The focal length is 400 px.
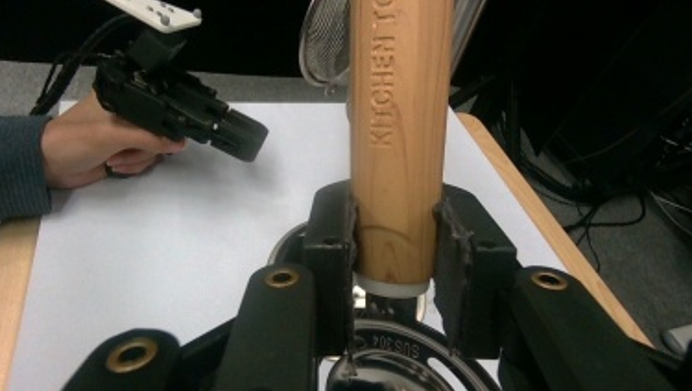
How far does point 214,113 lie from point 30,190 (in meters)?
0.159

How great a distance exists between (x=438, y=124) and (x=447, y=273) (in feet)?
0.110

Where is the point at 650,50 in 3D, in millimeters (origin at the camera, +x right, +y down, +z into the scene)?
(924, -440, 1198)

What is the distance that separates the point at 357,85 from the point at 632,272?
65.30 inches

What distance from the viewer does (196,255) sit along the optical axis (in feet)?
1.160

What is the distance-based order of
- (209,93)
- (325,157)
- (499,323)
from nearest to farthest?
(499,323), (209,93), (325,157)

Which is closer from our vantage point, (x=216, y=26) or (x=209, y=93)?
(x=209, y=93)

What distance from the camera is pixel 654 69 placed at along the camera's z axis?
119.3cm

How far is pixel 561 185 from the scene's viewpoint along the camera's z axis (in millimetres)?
1544

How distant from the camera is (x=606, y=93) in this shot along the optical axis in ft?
4.444

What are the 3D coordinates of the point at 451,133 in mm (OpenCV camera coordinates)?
(149, -87, 566)

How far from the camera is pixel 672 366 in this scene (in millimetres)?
60

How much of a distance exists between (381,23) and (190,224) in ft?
1.084

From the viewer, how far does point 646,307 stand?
128.7 cm

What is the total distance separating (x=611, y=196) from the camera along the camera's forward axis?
1571mm

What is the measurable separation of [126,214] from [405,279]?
34.4 cm

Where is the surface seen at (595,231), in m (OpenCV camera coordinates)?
(0.934, 0.135, 1.481)

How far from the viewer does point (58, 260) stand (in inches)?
12.73

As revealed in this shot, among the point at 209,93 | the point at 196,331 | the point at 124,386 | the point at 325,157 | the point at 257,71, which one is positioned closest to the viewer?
the point at 124,386

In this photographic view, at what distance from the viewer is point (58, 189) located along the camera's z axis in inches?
14.42

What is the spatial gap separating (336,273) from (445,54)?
0.054m

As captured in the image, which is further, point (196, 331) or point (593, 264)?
point (593, 264)

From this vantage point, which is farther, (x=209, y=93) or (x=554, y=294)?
(x=209, y=93)
